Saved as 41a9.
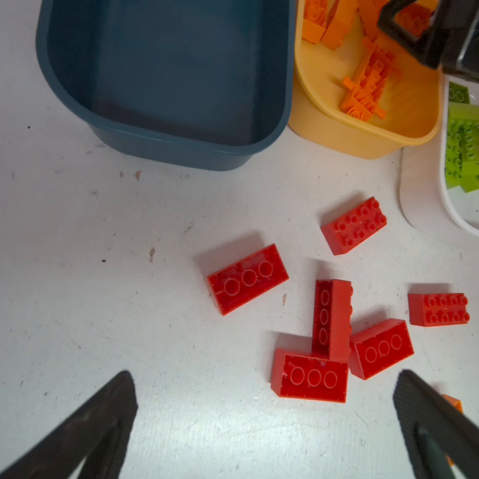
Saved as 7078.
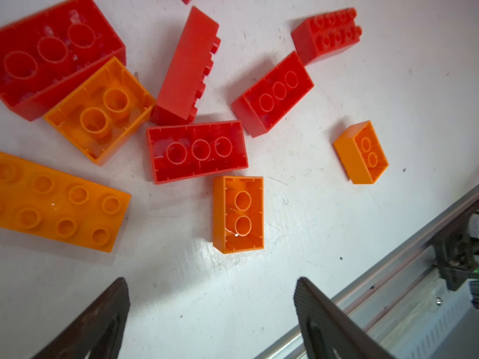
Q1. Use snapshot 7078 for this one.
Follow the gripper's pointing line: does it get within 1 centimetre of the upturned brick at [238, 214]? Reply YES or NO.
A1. NO.

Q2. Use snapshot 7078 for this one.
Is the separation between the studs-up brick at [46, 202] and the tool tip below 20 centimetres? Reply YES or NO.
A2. YES.

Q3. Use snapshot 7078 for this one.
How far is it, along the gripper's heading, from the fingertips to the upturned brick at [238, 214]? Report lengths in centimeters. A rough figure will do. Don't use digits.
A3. Five centimetres.

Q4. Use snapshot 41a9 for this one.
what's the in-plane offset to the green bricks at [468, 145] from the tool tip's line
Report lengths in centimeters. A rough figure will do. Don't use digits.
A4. Right twenty-six centimetres, up three centimetres.

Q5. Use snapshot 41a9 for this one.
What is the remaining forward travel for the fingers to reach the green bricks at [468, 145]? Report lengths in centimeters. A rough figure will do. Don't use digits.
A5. Twenty-eight centimetres.

